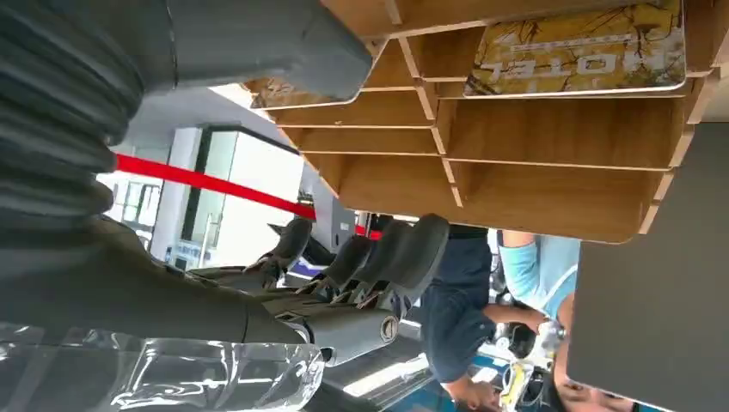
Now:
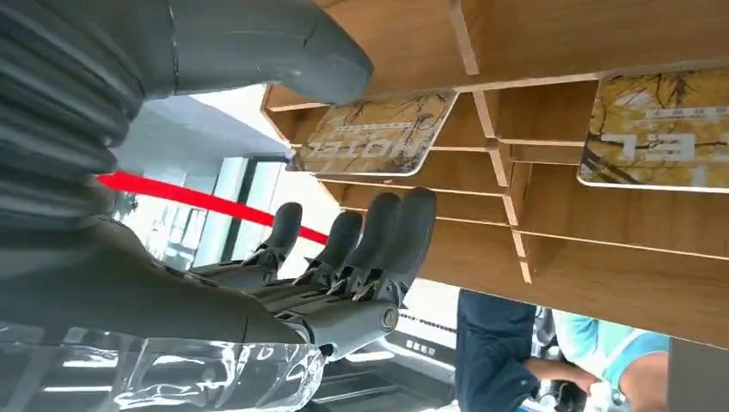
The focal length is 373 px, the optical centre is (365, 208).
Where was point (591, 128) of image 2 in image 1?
[475, 60]
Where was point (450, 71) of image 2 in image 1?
[380, 23]
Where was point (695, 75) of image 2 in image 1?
[545, 21]
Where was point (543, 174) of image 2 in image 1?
[466, 110]
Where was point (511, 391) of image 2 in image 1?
[471, 335]
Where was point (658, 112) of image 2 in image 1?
[517, 47]
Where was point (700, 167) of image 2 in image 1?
[533, 81]
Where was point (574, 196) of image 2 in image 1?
[489, 126]
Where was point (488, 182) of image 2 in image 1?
[418, 117]
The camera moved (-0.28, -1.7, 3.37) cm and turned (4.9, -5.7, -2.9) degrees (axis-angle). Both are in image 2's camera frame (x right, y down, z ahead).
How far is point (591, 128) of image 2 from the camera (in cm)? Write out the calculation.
Match in image 1: (475, 60)
Lens distortion: small
With the camera's turn undone = (475, 60) rotated by (-4.9, 5.7, 2.9) degrees = (519, 98)
Parallax in x = 519 - 591 = -72 px
Pixels from centre = 519 - 365 = 154 px
Depth = (focal length * move right - pixels from centre * move ahead) / parallax = (373 * (-0.28) - 154 * 3.37) / (-72) = (-104.44 - 518.98) / (-72) = -623.42 / (-72) = 8.7 cm
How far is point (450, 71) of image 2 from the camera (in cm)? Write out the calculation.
Match in image 1: (380, 23)
Lens distortion: small
With the camera's turn undone = (380, 23) rotated by (-4.9, 5.7, 2.9) degrees = (425, 61)
Parallax in x = 425 - 450 = -25 px
Pixels from centre = 425 - 365 = 60 px
Depth = (focal length * move right - pixels from centre * move ahead) / parallax = (373 * (-0.28) - 60 * 3.37) / (-25) = (-104.44 - 202.2) / (-25) = -306.64 / (-25) = 12.3 cm
